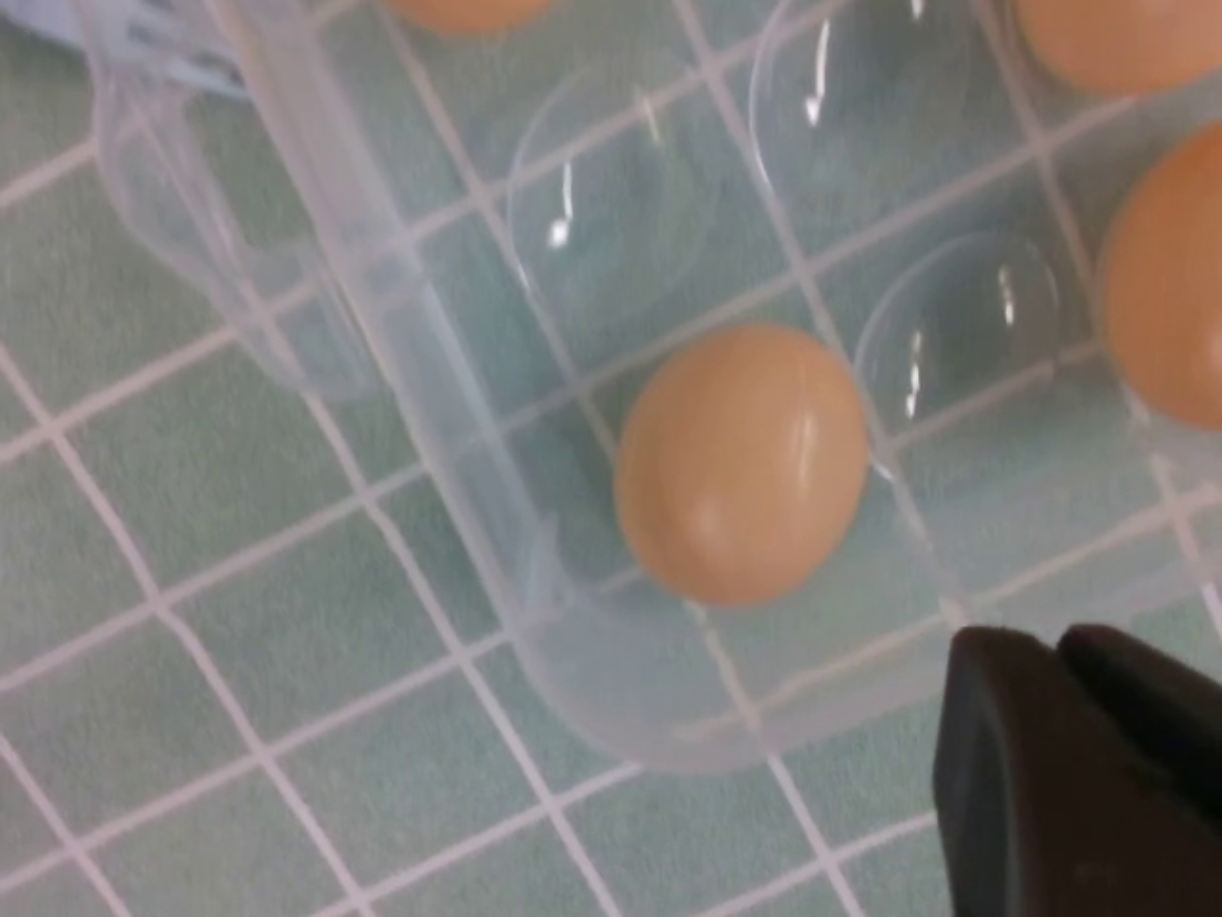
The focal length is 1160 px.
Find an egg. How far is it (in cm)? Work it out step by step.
Position in the image: (745, 447)
Edges: (642, 565), (842, 365)
Span in the image = sqrt((842 - 642)^2 + (565 - 365)^2) = 283 px
Physical span: about 4.8 cm
Depth = focal length * physical span / span in the image = 1160 * 4.8 / 283 = 19.7 cm
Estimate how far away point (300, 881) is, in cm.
25.6
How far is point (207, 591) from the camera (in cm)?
23.8
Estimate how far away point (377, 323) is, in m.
0.224
